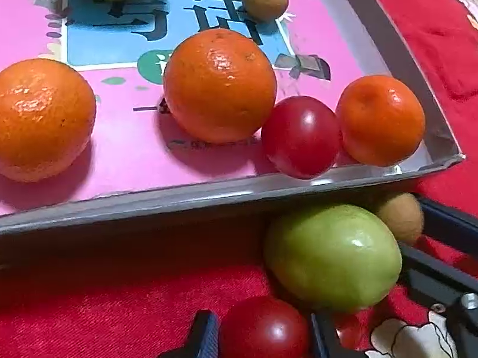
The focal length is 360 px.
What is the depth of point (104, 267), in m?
0.106
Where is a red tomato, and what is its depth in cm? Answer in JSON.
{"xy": [301, 140], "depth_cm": 12.4}
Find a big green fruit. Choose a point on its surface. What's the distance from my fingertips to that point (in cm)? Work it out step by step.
Where the fingertips would meet: pixel (266, 323), depth: about 13.1 cm
Big green fruit: pixel (334, 257), depth: about 11.7 cm
Forward = object depth - fingertip depth = 11.7 - 13.1 = -1.4 cm
Right of the fingertips: about 2.2 cm
Down from the fingertips: about -2.5 cm
Distance = sqrt(forward^2 + right^2 + down^2) = sqrt((-1.4)^2 + 2.2^2 + (-2.5)^2) = 3.6 cm
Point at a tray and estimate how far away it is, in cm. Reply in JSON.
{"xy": [1, 8], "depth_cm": 10.6}
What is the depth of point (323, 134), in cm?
12.7
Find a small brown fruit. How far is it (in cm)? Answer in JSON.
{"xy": [266, 0], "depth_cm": 15.6}
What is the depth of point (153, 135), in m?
0.124
